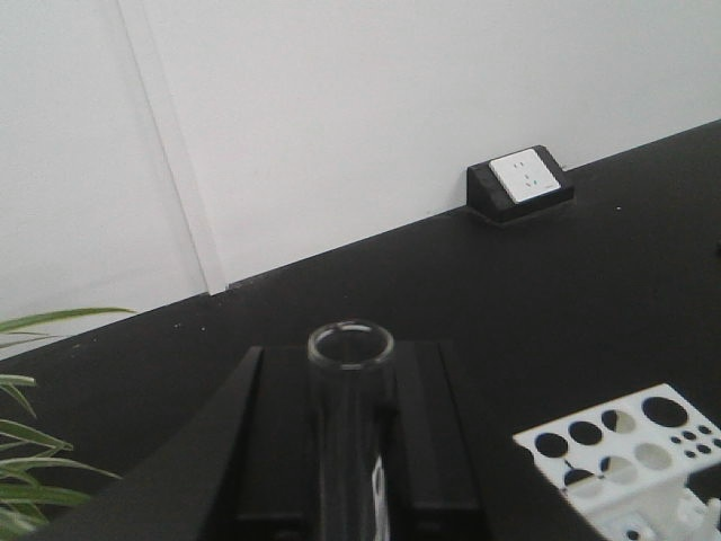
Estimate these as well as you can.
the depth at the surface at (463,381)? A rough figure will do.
Roughly 100 millimeters from the viewpoint.

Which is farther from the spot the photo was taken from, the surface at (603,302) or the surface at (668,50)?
The surface at (668,50) is further away.

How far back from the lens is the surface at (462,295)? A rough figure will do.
Somewhere near 726 millimeters.

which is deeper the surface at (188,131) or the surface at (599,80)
The surface at (599,80) is further.

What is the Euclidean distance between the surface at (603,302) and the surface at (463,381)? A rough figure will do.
That's roughly 649 millimeters.

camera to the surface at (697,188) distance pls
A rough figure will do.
It's about 886 millimeters away.

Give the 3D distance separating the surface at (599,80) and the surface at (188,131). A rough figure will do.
The distance is about 681 millimeters.

